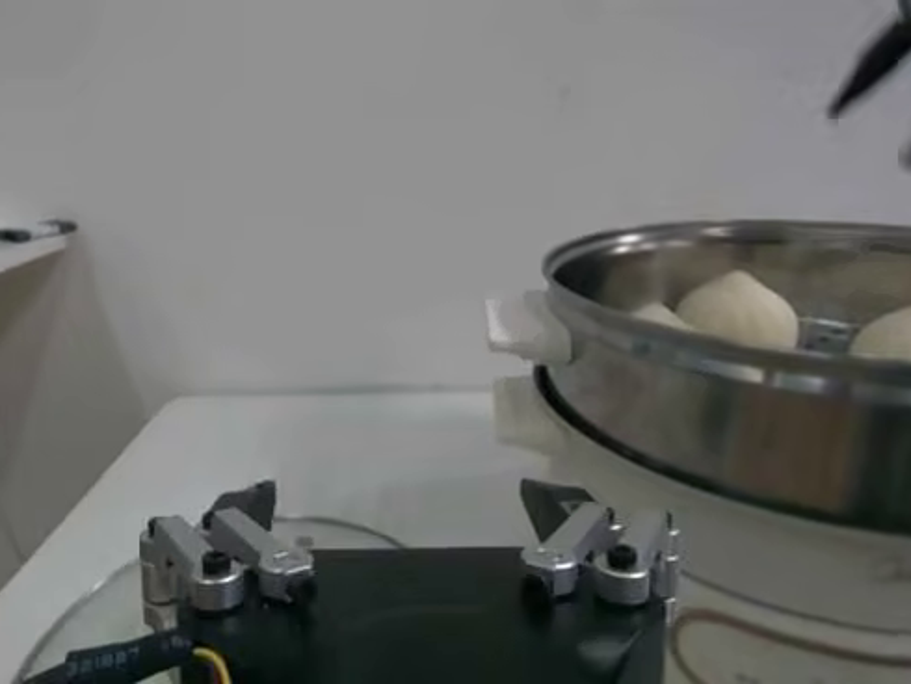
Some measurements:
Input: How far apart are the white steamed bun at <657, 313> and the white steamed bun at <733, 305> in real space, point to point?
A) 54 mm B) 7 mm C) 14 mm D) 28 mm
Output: A)
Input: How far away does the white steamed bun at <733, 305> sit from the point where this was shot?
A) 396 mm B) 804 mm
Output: A)
